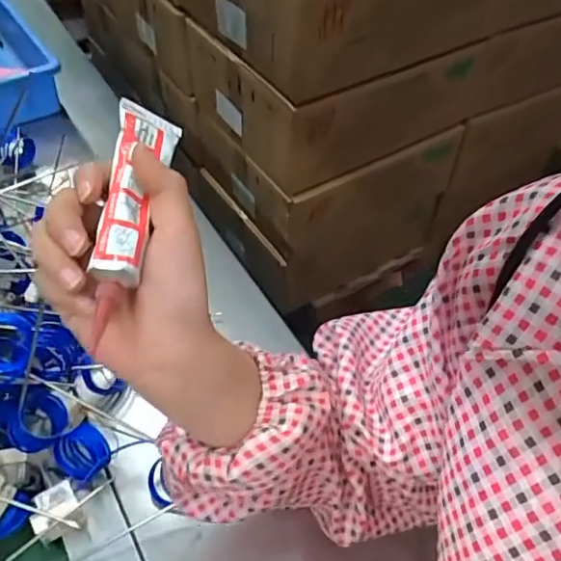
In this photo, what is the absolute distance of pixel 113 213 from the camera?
0.27 meters

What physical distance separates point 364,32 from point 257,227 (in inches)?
18.80

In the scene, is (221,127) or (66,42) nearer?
(66,42)

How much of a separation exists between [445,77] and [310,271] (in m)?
0.48

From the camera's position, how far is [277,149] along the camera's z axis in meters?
1.02

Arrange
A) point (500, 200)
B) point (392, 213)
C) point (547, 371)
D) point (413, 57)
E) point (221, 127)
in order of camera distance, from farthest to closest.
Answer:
point (392, 213)
point (221, 127)
point (413, 57)
point (500, 200)
point (547, 371)

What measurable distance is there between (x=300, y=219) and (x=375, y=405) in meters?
0.77

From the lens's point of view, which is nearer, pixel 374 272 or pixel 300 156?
pixel 300 156

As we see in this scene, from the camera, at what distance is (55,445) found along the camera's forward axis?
0.46 metres

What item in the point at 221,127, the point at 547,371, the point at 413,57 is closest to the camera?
the point at 547,371

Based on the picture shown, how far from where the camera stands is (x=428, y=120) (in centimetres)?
115.3

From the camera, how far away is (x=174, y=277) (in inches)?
10.58

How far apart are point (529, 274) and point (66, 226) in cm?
21.2

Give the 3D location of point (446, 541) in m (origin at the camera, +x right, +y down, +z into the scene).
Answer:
(0.082, 0.129, 0.272)

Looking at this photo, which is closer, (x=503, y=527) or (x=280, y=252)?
(x=503, y=527)

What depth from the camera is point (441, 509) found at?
0.906ft

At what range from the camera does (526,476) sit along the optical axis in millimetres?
234

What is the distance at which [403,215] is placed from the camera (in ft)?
4.34

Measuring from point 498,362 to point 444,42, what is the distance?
928 millimetres

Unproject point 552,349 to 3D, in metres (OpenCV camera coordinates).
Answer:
(0.113, 0.029, 0.228)

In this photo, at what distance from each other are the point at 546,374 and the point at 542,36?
4.163ft

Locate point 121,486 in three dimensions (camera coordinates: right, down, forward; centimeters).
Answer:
(-14.1, 18.2, 48.8)

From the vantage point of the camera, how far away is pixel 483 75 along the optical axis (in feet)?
3.88
